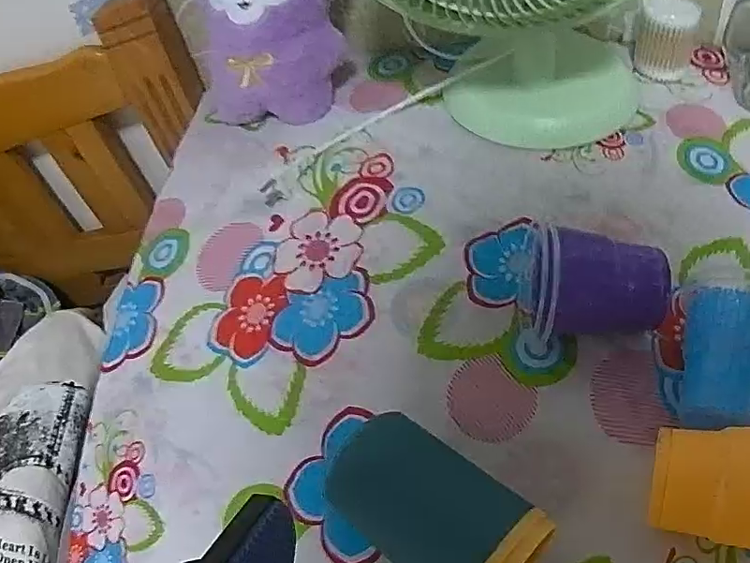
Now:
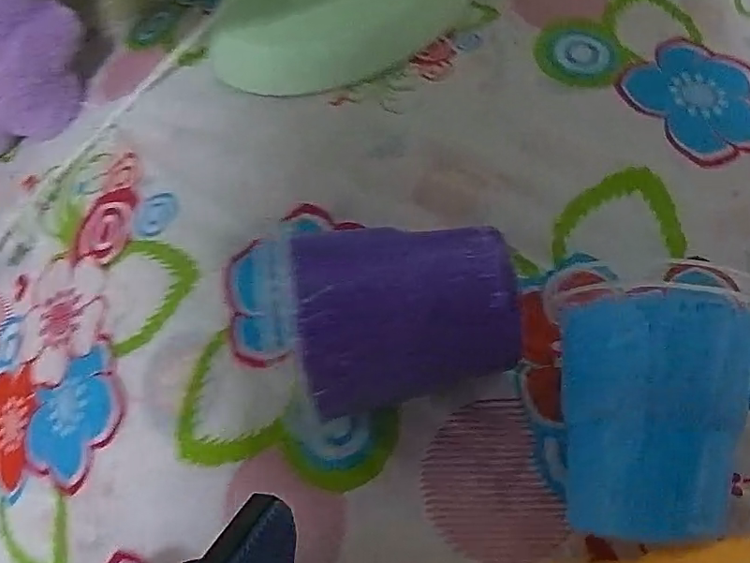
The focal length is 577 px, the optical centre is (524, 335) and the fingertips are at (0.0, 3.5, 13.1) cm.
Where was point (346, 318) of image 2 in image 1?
[579, 275]
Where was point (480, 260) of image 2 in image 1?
[653, 261]
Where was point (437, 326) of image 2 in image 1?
[626, 293]
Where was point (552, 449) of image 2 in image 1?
[669, 385]
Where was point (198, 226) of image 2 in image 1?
[443, 215]
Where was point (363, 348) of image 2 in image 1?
[589, 290]
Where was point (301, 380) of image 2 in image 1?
[527, 314]
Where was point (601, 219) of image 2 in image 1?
[709, 264]
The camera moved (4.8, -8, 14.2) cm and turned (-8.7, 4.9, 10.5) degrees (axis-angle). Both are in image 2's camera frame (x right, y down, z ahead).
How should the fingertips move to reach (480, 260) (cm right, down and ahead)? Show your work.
Same point in image 1: (653, 261)
Lens distortion: small
Corrected for the turn = (653, 261) rotated by (8.7, -4.9, -10.5) degrees = (582, 153)
Parallax in y = 153 − 260 = -107 px
Pixels from centre = 153 − 335 = -182 px
Depth = (focal length × move down − pixels from centre × move ahead) ÷ parallax = (577 × (-8) − (-182) × 14.2) ÷ (-107) = (-4616 − (-2584.4)) ÷ (-107) = -2031.6 ÷ (-107) = 19.0 cm
Right of the camera = (x − centre x) × depth ÷ focal length = (480 − 524) × 19.0 ÷ 577 = -1.4 cm
Down from the camera = (y − centre y) × depth ÷ focal length = (260 − 335) × 19.0 ÷ 577 = -2.5 cm
Offset = (right, down, depth) − fingertips = (-1.4, -2.5, 19.0) − (0.0, 3.5, 13.1) = (-1.4, -6.0, 5.9) cm
Would closing now pinch that exact spot? no
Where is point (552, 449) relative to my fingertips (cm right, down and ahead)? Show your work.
Same point in image 1: (669, 385)
Lens distortion: small
Corrected for the turn = (669, 385) rotated by (8.7, -4.9, -10.5) degrees = (616, 275)
Parallax in y = 275 − 449 = -174 px
Pixels from centre = 275 − 335 = -60 px
Depth = (focal length × move down − pixels from centre × move ahead) ÷ parallax = (577 × (-8) − (-60) × 14.2) ÷ (-174) = (-4616 − (-852)) ÷ (-174) = -3764 ÷ (-174) = 21.6 cm
Right of the camera = (x − centre x) × depth ÷ focal length = (552 − 524) × 21.6 ÷ 577 = 1.0 cm
Down from the camera = (y − centre y) × depth ÷ focal length = (449 − 335) × 21.6 ÷ 577 = 4.3 cm
Offset = (right, down, depth) − fingertips = (1.0, 4.3, 21.6) − (0.0, 3.5, 13.1) = (1.0, 0.8, 8.5) cm
Would closing now pinch that exact spot? no
